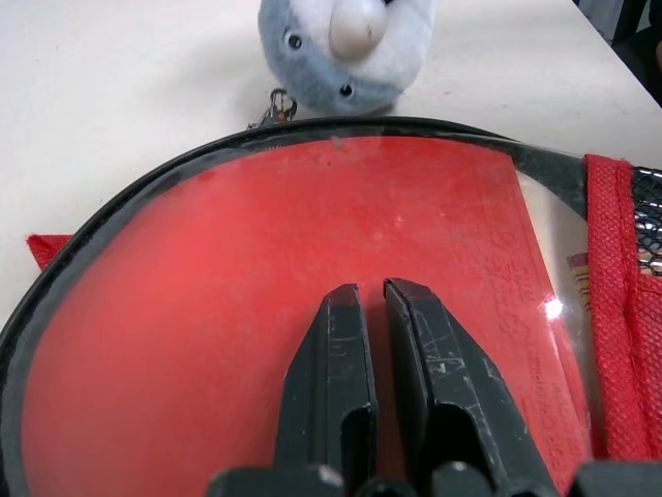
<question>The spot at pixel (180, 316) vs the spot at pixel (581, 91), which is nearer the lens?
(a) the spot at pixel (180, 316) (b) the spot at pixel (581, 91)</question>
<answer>(a)</answer>
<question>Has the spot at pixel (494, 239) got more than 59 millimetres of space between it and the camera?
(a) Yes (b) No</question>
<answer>(a)</answer>
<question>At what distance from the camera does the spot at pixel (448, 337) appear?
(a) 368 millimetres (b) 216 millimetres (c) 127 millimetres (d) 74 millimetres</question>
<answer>(d)</answer>
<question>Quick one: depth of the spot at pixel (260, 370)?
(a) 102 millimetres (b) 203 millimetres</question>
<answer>(a)</answer>
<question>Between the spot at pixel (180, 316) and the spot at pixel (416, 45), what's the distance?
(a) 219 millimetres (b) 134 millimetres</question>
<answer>(b)</answer>
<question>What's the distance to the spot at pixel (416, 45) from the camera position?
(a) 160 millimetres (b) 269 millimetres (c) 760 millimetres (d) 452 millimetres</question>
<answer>(a)</answer>
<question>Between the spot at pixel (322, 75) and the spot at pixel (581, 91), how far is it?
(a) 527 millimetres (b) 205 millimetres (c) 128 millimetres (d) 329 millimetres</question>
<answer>(c)</answer>
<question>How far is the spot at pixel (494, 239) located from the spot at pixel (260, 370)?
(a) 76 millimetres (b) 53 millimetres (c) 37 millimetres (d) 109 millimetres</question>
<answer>(a)</answer>
